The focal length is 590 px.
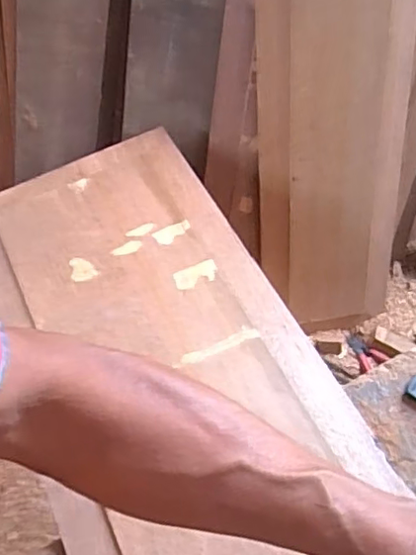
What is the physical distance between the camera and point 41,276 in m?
0.669

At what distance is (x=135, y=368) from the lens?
338 mm

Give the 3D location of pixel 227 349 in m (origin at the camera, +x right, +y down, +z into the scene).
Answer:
(0.021, 0.071, 0.594)

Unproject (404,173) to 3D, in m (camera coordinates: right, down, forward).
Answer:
(0.313, -0.166, 0.908)

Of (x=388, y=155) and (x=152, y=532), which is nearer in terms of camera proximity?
(x=152, y=532)

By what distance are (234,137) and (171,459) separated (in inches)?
22.54

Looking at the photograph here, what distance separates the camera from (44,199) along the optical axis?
733 millimetres

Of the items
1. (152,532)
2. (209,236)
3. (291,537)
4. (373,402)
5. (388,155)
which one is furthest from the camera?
(388,155)

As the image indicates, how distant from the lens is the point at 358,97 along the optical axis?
2.521 feet

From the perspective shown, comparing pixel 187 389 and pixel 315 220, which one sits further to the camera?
pixel 315 220

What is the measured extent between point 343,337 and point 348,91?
1.393 feet

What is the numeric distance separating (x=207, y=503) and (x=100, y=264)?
15.38 inches

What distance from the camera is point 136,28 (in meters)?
0.761

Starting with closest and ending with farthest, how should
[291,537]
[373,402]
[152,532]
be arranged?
[291,537] → [152,532] → [373,402]

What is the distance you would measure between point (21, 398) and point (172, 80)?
0.588 meters

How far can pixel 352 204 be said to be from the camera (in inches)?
33.69

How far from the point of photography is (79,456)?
327 mm

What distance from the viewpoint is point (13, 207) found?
0.732m

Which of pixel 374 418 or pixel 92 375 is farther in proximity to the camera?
pixel 374 418

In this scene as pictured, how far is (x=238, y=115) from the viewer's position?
2.601 feet

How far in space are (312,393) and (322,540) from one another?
0.260 m

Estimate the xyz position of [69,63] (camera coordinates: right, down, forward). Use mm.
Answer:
(-175, -273, 767)

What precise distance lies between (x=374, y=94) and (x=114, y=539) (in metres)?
0.607
